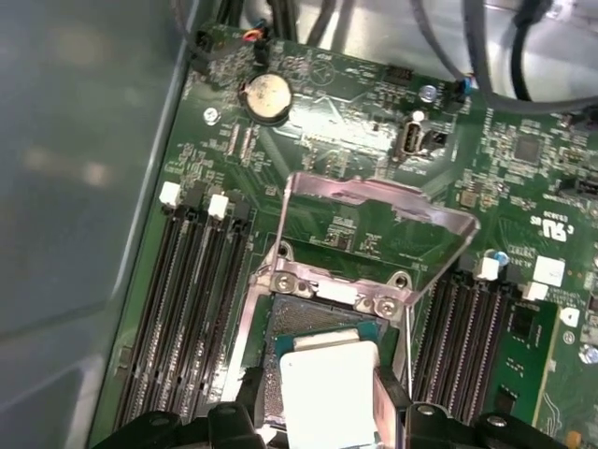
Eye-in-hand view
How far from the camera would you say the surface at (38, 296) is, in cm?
11.0 cm.
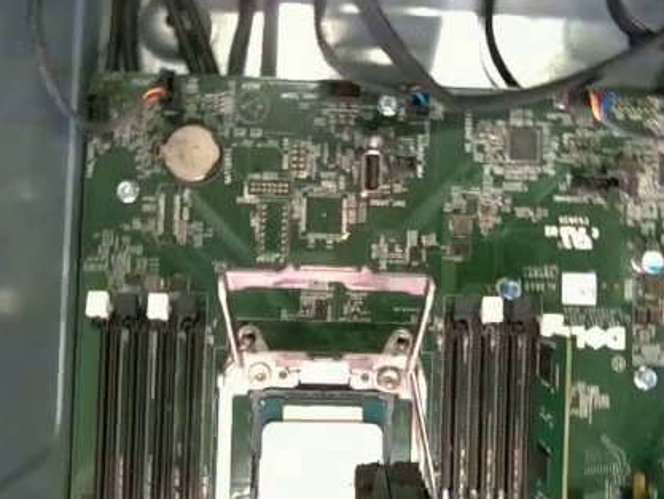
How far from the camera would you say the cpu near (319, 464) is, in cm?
22.5 cm.
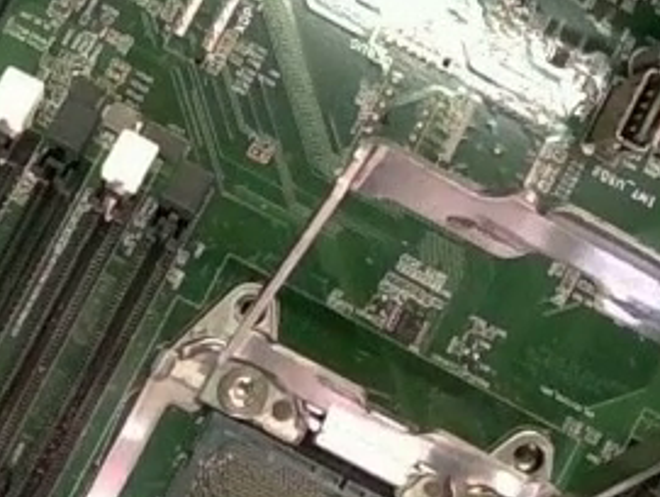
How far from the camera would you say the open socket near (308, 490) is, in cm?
16.7 cm.
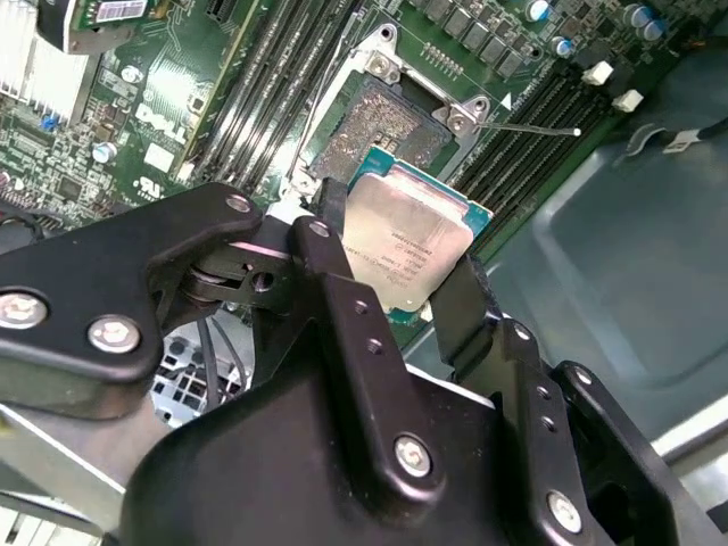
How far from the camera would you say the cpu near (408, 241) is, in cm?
14.5 cm.
